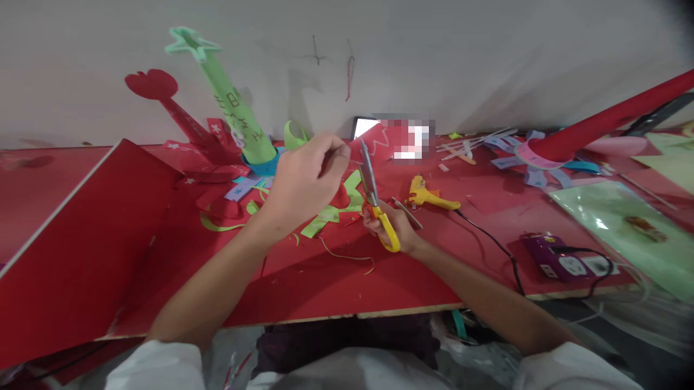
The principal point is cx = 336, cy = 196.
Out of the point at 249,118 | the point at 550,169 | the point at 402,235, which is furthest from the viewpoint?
the point at 550,169

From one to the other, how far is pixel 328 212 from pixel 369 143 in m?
0.233

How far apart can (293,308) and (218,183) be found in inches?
15.55

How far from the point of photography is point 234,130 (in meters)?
0.316

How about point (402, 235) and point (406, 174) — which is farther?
point (406, 174)

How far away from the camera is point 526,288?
326mm

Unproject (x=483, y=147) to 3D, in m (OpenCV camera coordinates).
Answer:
(0.448, -0.198, 0.524)

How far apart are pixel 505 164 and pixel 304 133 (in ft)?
1.821

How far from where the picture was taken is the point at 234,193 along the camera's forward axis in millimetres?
413

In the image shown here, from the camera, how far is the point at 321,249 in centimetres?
34.0

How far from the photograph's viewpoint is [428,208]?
1.289ft

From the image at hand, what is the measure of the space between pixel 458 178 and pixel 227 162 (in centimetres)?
62.4

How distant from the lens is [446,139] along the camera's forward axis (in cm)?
56.1

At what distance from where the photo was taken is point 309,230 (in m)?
0.354

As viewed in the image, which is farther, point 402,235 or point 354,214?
point 354,214

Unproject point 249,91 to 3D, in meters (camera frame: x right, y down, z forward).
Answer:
(-0.195, -0.312, 0.385)

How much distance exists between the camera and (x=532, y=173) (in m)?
0.451

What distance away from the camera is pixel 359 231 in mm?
360

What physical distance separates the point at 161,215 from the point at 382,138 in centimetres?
50.6

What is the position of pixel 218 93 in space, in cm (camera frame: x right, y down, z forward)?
(-17.3, -20.0, 25.2)

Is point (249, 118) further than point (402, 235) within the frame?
Yes

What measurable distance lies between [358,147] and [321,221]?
23.6 centimetres

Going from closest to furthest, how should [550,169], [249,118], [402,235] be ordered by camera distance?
[402,235]
[249,118]
[550,169]
